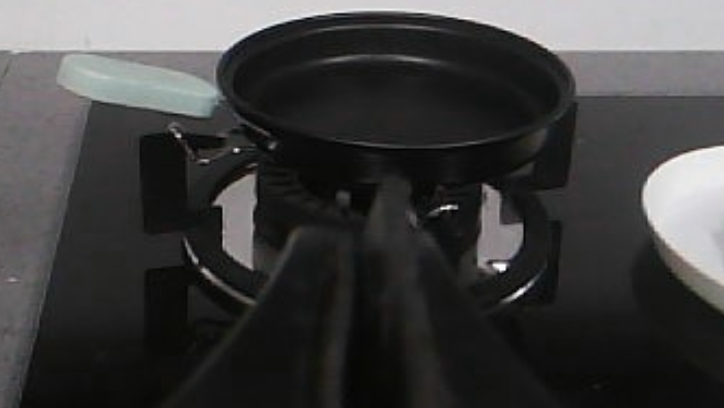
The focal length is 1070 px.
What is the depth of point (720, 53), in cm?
82.4
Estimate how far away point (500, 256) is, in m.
0.49
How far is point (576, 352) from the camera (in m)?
0.45
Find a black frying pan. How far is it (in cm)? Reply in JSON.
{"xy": [358, 99], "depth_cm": 54.1}
